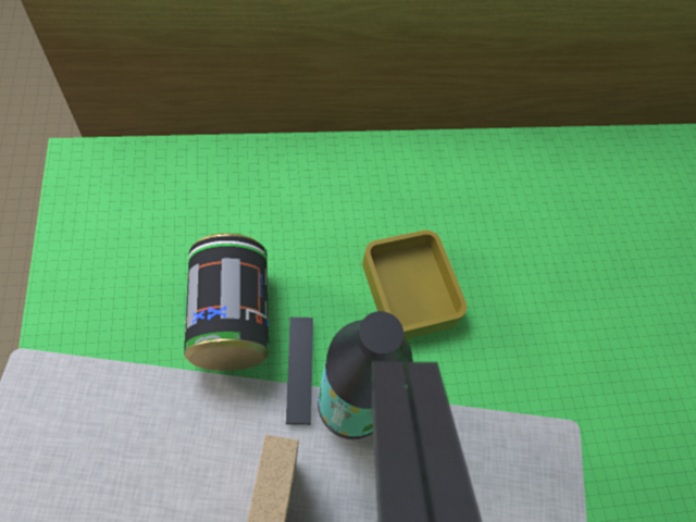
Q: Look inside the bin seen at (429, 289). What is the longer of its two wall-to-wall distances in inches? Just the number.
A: 3.6
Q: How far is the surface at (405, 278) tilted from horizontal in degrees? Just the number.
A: 0
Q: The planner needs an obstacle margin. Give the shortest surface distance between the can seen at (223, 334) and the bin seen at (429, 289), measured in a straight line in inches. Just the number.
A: 3.9
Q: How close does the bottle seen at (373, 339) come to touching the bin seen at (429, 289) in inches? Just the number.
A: 1.7
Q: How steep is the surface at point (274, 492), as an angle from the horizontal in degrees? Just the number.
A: 0
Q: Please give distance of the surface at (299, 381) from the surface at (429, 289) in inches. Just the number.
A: 6.5
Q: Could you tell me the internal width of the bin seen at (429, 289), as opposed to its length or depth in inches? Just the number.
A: 2.8
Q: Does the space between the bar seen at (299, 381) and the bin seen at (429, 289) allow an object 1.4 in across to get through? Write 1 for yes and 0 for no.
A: 1
